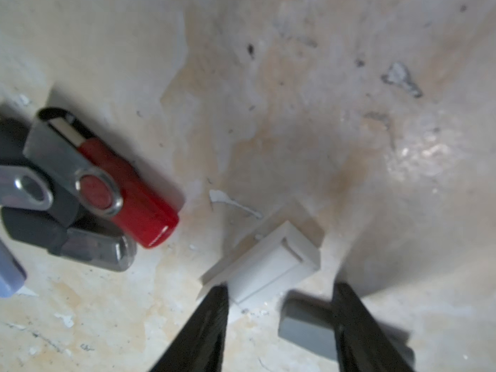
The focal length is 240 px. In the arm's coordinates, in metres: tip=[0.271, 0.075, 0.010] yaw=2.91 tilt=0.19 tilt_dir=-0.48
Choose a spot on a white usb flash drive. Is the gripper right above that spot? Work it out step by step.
White usb flash drive: at (263, 260)
Spot straight below the gripper: (269, 299)
Error right in the image ~ -0.001 m
Error up in the image ~ 0.023 m
Image right, in the arm's axes = (cos(yaw), sin(yaw)) = (cos(2.91), sin(2.91)) = (-0.973, 0.230)
Image up, in the arm's axes = (-sin(yaw), cos(yaw)) = (-0.230, -0.973)
Move = error right * image right + error up * image up = -0.001 * (-0.973, 0.230) + 0.023 * (-0.230, -0.973) = (-0.004, -0.023) m
New position = tip + move = (0.271, 0.075) + (-0.004, -0.023) = (0.267, 0.052) m
Distance to move = sqrt((-0.004)**2 + (-0.023)**2) = 0.023 m
Lined up (within 0.02 m)? 0.023 >= 0.02, so no
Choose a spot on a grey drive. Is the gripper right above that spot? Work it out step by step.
Grey drive: at (308, 326)
Spot straight below the gripper: (269, 299)
Error right in the image ~ 0.016 m
Error up in the image ~ -0.010 m
Image right, in the arm's axes = (cos(yaw), sin(yaw)) = (cos(2.91), sin(2.91)) = (-0.973, 0.230)
Image up, in the arm's axes = (-sin(yaw), cos(yaw)) = (-0.230, -0.973)
Move = error right * image right + error up * image up = 0.016 * (-0.973, 0.230) + (-0.010) * (-0.230, -0.973) = (-0.013, 0.013) m
New position = tip + move = (0.271, 0.075) + (-0.013, 0.013) = (0.258, 0.088) m
Distance to move = sqrt((-0.013)**2 + 0.013**2) = 0.018 m
Lined up (within 0.02 m)? 0.018 < 0.02, so yes
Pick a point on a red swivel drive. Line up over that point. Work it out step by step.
Red swivel drive: at (128, 190)
Spot straight below the gripper: (269, 299)
Error right in the image ~ -0.048 m
Error up in the image ~ 0.044 m
Image right, in the arm's axes = (cos(yaw), sin(yaw)) = (cos(2.91), sin(2.91)) = (-0.973, 0.230)
Image up, in the arm's axes = (-sin(yaw), cos(yaw)) = (-0.230, -0.973)
Move = error right * image right + error up * image up = -0.048 * (-0.973, 0.230) + 0.044 * (-0.230, -0.973) = (0.037, -0.054) m
New position = tip + move = (0.271, 0.075) + (0.037, -0.054) = (0.308, 0.021) m
Distance to move = sqrt(0.037**2 + (-0.054)**2) = 0.065 m
Lined up before the move (within 0.02 m)? 0.065 >= 0.02, so no
